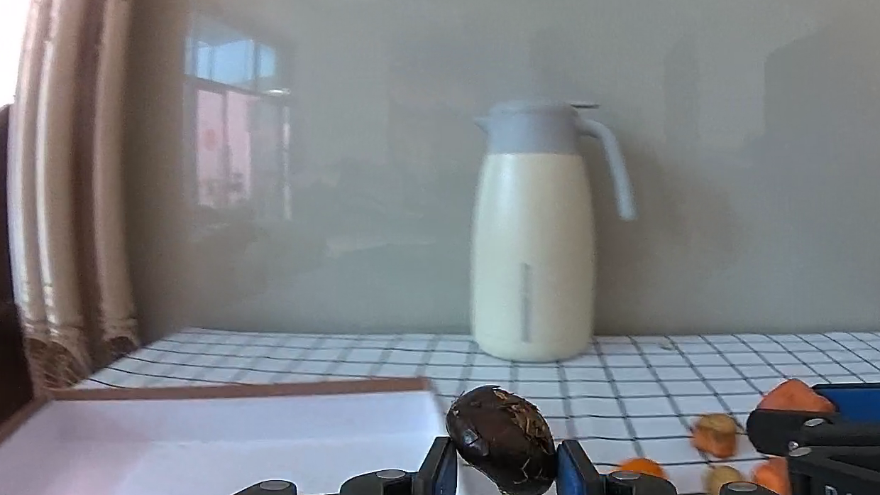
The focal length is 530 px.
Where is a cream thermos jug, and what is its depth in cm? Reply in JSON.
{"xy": [534, 226], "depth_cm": 53.2}
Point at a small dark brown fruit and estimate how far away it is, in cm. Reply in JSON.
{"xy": [502, 434], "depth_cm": 14.7}
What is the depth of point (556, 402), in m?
0.471
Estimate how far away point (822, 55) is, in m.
0.580
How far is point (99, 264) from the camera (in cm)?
58.7
